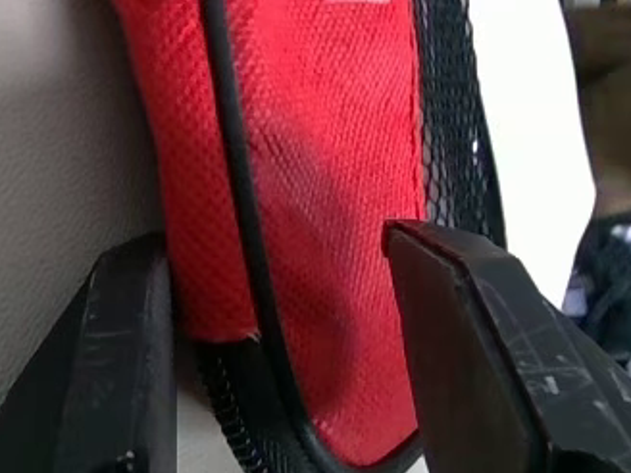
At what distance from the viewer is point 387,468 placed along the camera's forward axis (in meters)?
0.12

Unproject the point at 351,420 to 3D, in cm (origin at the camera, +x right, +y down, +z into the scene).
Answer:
(0.5, 2.7, 11.5)

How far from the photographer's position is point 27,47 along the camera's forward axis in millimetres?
88

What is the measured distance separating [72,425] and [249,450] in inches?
1.68

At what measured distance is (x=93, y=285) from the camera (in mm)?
74

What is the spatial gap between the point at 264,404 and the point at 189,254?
2.5 centimetres

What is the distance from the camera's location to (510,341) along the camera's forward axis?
7.3cm

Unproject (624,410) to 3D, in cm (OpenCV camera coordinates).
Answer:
(2.6, 1.4, 6.9)

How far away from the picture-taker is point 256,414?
0.10m

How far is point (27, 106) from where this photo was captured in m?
0.09

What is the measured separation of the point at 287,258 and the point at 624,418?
4.1cm

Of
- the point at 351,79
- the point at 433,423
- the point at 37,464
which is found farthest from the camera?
the point at 351,79

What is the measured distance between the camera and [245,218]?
8.6cm

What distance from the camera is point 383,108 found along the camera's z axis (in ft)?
0.43

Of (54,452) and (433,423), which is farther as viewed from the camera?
(433,423)

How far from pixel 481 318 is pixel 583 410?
1.3 centimetres

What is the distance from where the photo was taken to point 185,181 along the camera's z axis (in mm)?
87

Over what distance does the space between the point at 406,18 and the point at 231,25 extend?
67mm

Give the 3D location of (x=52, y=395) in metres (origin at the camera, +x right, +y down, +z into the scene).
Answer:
(-0.023, 0.014, 0.065)

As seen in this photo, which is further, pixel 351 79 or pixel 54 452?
pixel 351 79

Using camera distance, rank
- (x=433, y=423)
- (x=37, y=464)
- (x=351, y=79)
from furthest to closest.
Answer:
(x=351, y=79)
(x=433, y=423)
(x=37, y=464)

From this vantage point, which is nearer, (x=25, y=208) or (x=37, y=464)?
(x=37, y=464)

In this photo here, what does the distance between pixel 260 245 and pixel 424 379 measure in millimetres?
24
